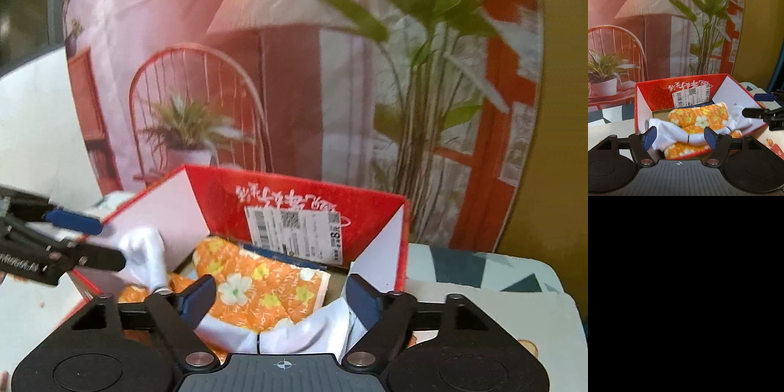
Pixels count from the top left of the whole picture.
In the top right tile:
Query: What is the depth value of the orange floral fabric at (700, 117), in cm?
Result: That's 29.2 centimeters.
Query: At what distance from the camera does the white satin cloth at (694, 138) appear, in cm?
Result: Somewhere near 21.5 centimeters.
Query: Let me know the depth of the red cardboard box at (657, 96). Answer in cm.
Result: The red cardboard box at (657, 96) sits about 33.4 centimeters away.
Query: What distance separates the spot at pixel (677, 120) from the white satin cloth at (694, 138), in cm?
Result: Straight line: 8.1 centimeters.
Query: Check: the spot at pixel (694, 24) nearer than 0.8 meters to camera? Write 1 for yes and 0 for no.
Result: 1
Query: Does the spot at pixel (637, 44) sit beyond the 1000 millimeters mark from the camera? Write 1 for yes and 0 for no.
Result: 0
